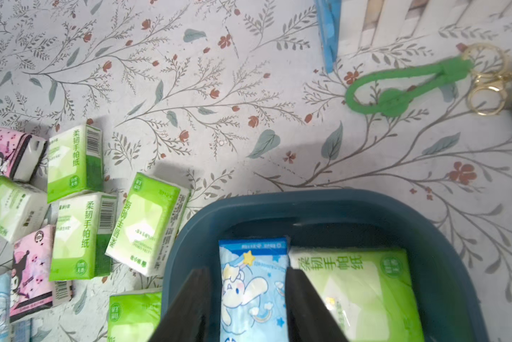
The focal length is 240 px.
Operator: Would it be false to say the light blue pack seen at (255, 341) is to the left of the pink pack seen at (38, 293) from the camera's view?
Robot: Yes.
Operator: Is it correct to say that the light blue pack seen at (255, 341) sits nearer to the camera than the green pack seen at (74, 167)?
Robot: Yes.
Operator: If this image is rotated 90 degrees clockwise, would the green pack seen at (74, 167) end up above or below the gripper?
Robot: Above.
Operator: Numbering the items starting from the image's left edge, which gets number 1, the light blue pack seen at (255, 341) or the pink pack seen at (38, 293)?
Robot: The pink pack.
